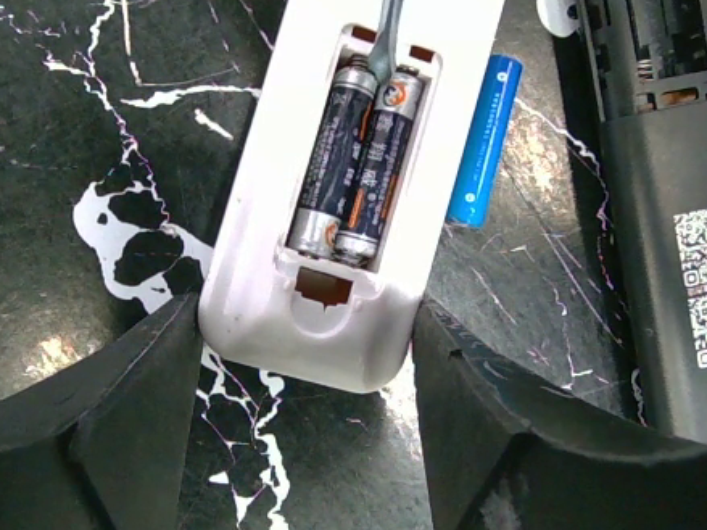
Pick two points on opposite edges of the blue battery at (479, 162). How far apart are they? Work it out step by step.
Real size ≈ 4.3 cm
Edges: (464, 224), (506, 55)
Size in the image = sqrt((506 - 464)^2 + (224 - 55)^2) = 174 px
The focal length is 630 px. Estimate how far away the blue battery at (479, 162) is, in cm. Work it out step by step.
Depth = focal length * real size / size in the image = 630 * 4.3 / 174 = 15.6 cm
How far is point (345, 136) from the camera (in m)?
0.139
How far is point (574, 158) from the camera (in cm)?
16.9
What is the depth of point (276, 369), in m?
0.143
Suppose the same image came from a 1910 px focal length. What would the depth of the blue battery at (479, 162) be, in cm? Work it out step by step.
Depth = focal length * real size / size in the image = 1910 * 4.3 / 174 = 47.2 cm
